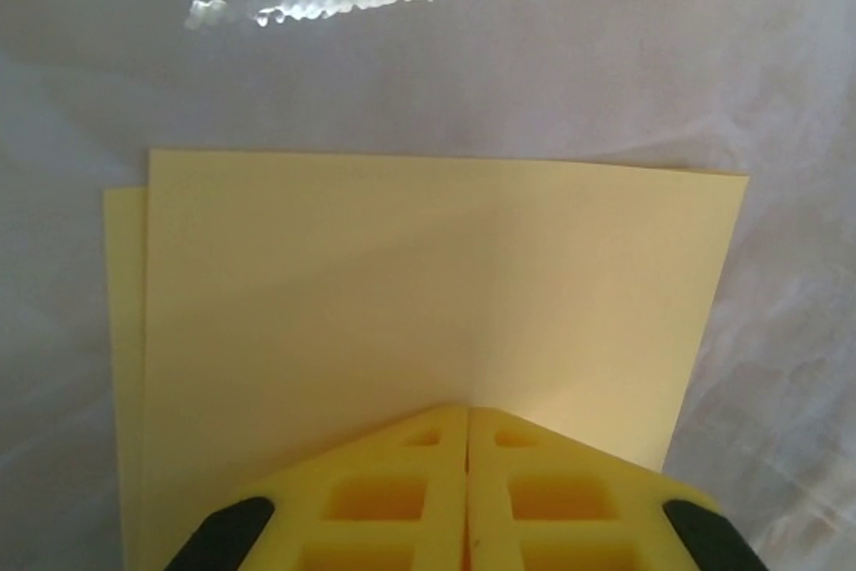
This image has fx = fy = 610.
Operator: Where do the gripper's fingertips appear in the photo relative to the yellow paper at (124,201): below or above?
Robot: below
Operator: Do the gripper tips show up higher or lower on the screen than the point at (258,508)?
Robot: higher
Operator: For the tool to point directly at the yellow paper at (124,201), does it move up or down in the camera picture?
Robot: up
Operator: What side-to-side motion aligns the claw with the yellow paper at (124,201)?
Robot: left by 3.3 centimetres
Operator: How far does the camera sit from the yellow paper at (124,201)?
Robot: roughly 5.8 centimetres
